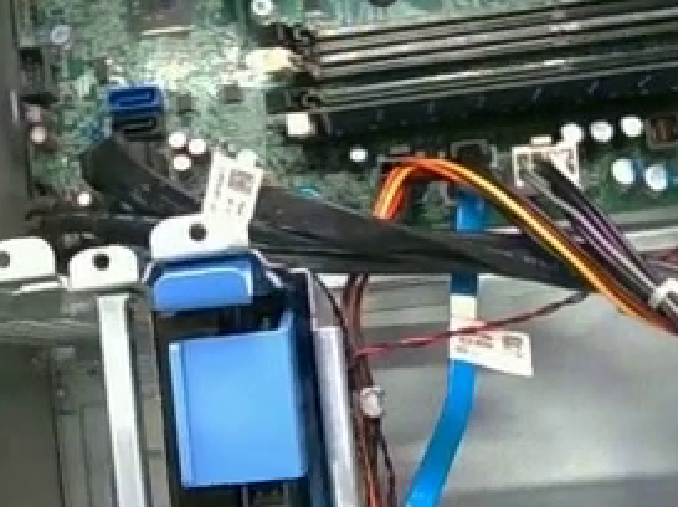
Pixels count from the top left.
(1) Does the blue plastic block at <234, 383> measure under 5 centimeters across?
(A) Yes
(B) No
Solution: (A) Yes
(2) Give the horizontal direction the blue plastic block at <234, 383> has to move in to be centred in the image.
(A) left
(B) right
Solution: (B) right
